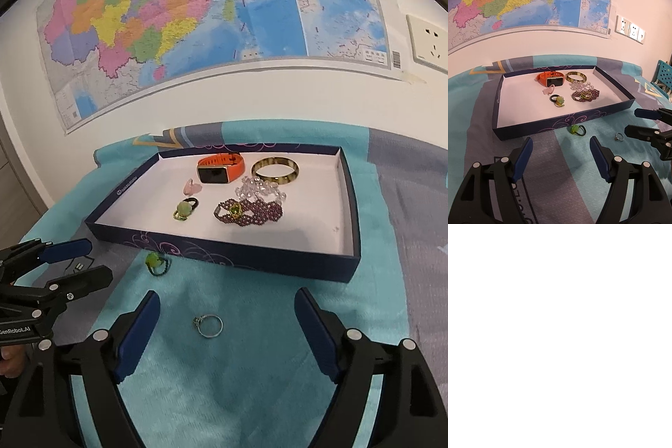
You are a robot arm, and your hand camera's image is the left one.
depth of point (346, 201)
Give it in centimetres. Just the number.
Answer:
18.4
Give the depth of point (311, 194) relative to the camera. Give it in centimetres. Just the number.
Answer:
22.0
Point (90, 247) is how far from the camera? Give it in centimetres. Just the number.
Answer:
18.9
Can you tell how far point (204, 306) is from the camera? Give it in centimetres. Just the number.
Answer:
15.2
